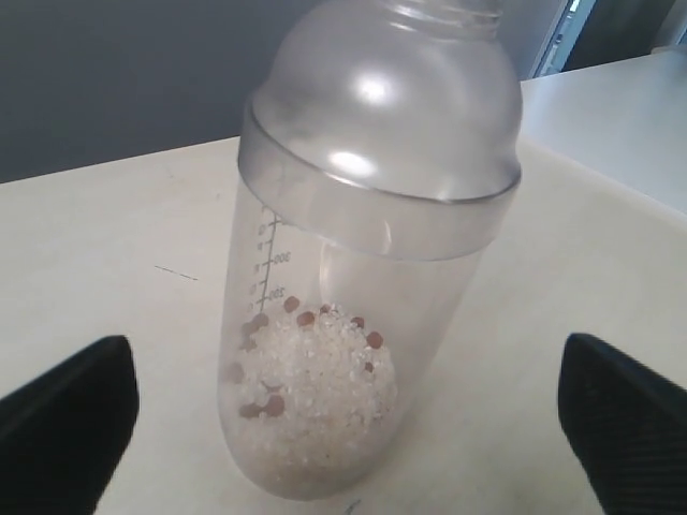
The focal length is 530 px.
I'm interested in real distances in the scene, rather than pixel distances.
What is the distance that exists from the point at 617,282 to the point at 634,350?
88 millimetres

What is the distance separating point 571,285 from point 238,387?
29.9 cm

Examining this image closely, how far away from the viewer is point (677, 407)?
0.280 ft

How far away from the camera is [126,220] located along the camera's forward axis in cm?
36.7

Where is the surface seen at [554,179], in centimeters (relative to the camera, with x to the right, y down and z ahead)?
(24.2, -6.2, 60.4)

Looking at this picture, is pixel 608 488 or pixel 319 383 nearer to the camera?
pixel 608 488

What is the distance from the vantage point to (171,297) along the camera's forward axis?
31.4 centimetres

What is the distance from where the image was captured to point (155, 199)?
0.398 m

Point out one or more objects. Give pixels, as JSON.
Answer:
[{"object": "shaker bottle", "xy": [365, 248]}]

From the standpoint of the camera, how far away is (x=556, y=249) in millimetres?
470

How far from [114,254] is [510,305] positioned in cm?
27.3

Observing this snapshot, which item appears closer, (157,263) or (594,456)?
(594,456)

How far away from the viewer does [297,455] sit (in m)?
0.217

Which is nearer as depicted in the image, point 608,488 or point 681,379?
point 608,488

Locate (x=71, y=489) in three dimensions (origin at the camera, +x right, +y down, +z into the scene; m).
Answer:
(-0.048, 0.045, 0.095)

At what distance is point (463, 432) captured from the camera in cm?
28.2

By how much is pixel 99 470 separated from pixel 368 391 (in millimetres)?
152

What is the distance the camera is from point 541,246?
0.467 meters
